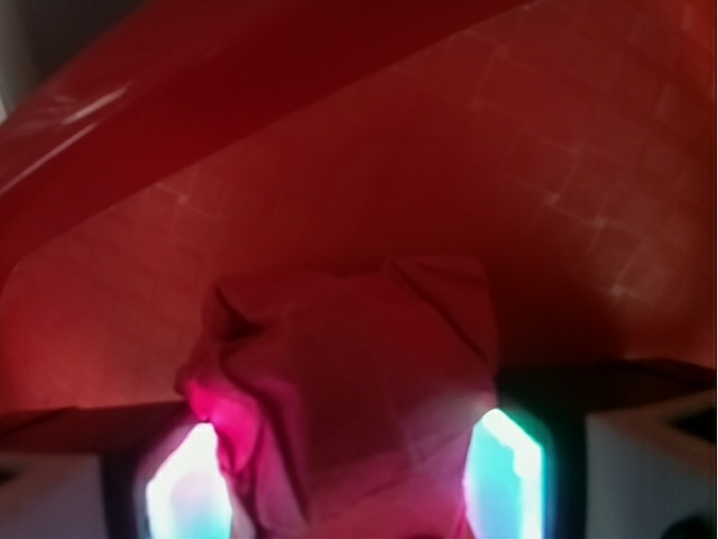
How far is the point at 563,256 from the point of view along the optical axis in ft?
0.23

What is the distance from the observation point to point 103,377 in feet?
0.28

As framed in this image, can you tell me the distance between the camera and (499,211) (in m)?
0.07

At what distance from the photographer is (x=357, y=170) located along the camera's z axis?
67 millimetres

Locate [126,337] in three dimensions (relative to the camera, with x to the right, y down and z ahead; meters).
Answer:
(-0.049, 0.014, 0.083)

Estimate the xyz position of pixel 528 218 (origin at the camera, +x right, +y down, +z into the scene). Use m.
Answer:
(0.037, -0.011, 0.071)

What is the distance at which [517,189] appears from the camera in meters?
0.07

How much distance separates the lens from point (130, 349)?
0.273 ft

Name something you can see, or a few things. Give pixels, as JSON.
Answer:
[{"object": "red paper", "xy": [349, 370]}]

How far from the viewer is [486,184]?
2.78 inches

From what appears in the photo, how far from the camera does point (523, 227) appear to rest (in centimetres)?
7.2
